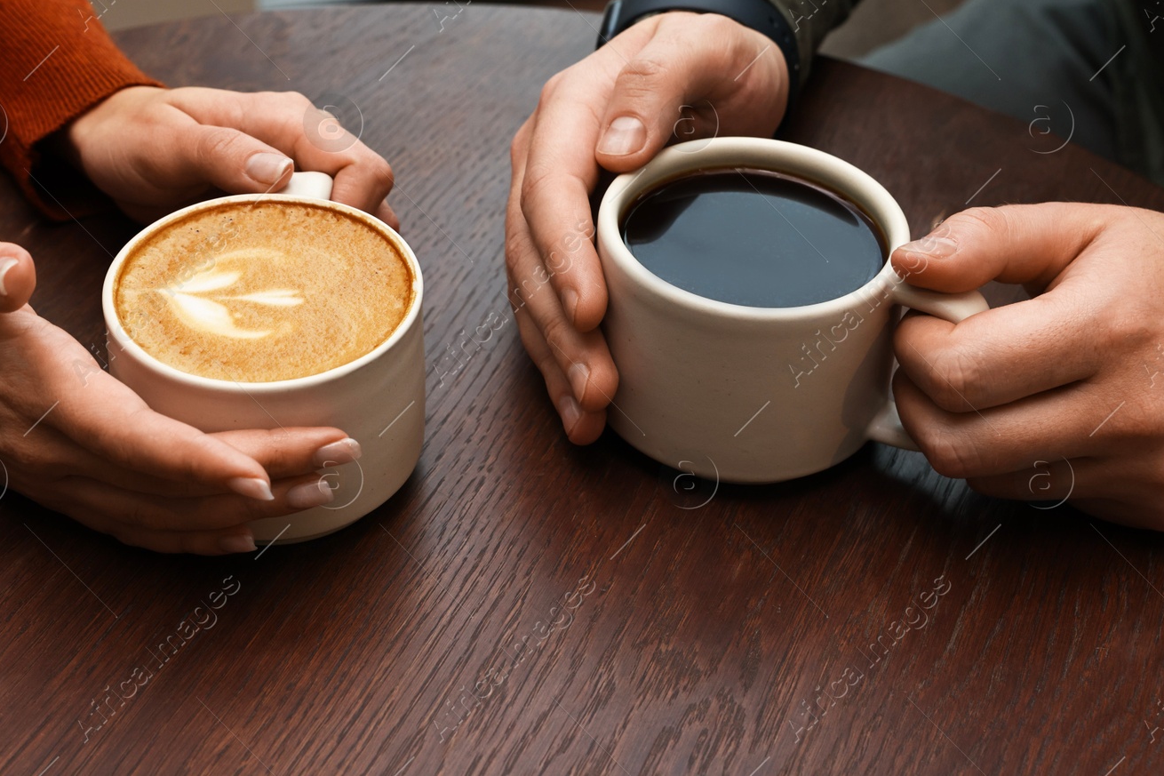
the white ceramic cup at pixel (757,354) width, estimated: 4 inches
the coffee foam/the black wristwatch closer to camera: the coffee foam
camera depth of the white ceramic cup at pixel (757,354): 17 inches
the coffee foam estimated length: 4 inches
